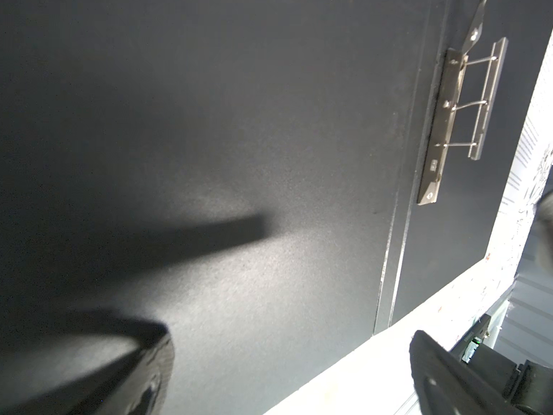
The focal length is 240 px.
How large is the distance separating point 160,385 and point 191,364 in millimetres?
19

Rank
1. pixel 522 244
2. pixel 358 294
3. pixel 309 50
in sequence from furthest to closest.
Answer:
1. pixel 522 244
2. pixel 358 294
3. pixel 309 50

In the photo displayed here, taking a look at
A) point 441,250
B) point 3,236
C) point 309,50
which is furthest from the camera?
point 441,250

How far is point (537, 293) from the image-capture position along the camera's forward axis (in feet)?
1.766

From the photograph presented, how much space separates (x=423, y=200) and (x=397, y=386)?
0.715 ft

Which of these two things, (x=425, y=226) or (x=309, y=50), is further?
(x=425, y=226)

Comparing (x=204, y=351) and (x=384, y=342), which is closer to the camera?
(x=204, y=351)

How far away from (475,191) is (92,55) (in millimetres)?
311

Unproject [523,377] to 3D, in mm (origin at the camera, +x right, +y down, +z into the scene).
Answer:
(360, 231, 330)

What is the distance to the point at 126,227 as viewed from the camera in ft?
0.259

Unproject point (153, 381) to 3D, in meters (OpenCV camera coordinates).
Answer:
(-0.041, 0.055, 0.084)

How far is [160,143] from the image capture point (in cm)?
7.8

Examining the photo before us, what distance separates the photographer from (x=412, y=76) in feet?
0.442

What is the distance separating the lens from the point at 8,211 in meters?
0.064

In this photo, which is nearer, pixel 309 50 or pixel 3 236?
pixel 3 236

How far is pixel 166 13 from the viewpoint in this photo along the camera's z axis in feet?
0.228

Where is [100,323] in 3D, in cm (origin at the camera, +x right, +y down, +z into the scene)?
(-5.7, 3.6, 8.3)

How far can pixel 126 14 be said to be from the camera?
6.5 centimetres

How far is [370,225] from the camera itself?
0.499 ft

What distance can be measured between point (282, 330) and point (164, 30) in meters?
0.132

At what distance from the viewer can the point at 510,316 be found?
1.932ft

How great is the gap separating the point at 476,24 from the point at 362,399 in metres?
0.297

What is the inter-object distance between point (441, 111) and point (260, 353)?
0.183m
